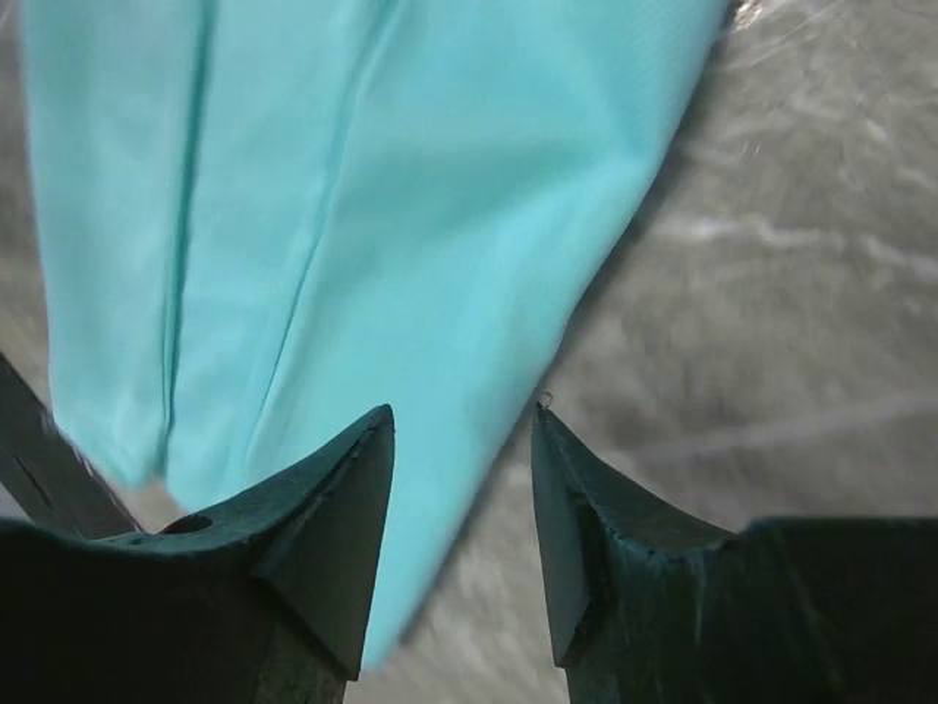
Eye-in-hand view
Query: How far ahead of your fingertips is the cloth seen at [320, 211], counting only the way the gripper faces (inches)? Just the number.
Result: 3.3
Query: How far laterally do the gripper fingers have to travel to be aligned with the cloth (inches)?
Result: left by 2.0
